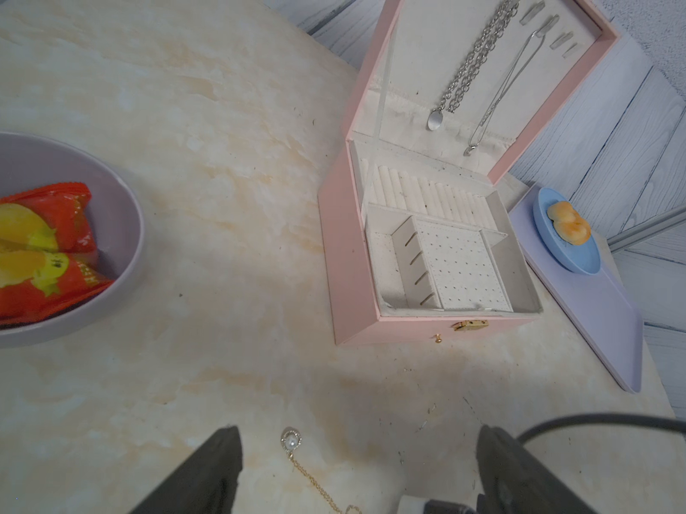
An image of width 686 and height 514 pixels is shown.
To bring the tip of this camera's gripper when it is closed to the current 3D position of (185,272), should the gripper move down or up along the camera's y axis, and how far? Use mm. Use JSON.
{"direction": "up", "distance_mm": 42}

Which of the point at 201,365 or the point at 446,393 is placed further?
the point at 446,393

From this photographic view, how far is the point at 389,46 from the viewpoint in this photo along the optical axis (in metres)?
0.238

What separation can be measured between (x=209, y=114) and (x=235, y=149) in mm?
46

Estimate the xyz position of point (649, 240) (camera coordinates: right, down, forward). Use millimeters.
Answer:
(763, -41, 697)

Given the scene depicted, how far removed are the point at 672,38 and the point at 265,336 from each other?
70.5 centimetres

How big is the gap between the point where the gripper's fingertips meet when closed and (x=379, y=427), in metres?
0.191

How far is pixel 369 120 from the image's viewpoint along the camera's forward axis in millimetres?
280

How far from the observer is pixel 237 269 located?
0.856 feet

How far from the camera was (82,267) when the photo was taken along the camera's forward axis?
0.572 ft

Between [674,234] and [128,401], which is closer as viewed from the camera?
[128,401]

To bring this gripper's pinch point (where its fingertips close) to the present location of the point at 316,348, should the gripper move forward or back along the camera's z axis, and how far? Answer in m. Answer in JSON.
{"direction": "forward", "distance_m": 0.170}

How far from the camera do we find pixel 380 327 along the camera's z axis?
0.233 meters

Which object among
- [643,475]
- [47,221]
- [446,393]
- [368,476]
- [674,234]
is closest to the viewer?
[47,221]

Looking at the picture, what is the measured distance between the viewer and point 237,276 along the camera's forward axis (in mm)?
258

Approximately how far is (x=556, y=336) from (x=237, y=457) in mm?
527

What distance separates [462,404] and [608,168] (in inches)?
23.75

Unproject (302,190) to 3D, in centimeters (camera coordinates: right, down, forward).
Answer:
(-4.5, -7.0, 33.3)

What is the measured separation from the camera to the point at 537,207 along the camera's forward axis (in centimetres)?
54.6

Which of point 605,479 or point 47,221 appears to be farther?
point 605,479

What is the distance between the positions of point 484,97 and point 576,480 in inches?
17.53

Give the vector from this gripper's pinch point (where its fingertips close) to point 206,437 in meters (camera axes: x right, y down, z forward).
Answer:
(-0.099, 0.064, 0.106)

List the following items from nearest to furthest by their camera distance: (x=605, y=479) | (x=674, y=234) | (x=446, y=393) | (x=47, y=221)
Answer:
(x=47, y=221), (x=446, y=393), (x=605, y=479), (x=674, y=234)

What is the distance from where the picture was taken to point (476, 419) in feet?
1.017

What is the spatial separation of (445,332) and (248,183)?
0.824ft

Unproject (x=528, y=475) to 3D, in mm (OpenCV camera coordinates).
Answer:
(45, 50, 66)

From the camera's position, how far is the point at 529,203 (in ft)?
1.916
